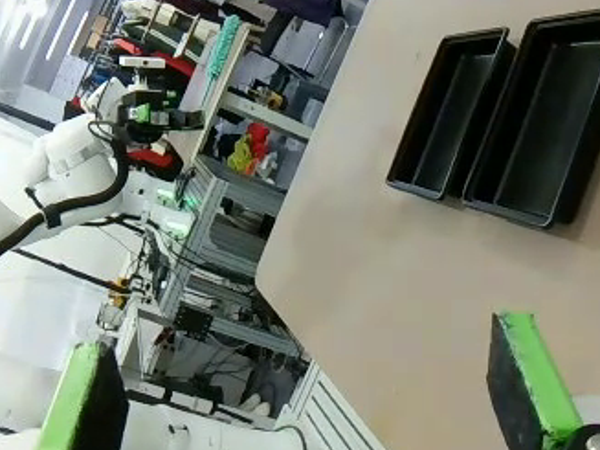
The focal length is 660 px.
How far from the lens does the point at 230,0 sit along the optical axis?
5.310 m

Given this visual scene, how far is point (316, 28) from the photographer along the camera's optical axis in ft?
16.781

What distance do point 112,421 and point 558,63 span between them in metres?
0.550

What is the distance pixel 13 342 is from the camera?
2.483 m

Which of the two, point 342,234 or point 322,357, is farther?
point 342,234

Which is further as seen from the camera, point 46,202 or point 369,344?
point 46,202

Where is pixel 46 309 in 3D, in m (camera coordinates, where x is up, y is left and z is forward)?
(-0.369, 1.071, 2.667)

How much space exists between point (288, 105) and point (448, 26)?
263.6 cm

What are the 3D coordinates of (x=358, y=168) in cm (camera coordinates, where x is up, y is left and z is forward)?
(8.0, -8.2, 92.8)

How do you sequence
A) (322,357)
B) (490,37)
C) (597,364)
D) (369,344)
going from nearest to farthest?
(597,364) → (490,37) → (369,344) → (322,357)

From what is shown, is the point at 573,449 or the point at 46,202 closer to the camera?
the point at 573,449

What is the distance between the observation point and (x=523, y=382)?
0.384 ft

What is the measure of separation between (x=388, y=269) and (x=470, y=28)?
30.7cm

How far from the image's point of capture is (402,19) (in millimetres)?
979

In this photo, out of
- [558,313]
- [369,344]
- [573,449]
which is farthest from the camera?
[369,344]

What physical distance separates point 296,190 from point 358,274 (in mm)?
362

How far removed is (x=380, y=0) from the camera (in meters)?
1.111

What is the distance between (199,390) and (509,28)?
2684 mm

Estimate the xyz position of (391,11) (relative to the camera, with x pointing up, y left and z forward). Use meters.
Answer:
(0.347, -0.149, 1.038)

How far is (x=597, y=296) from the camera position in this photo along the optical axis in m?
0.439

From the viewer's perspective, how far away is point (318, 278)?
919 mm

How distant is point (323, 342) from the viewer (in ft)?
2.718

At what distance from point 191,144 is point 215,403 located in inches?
44.56
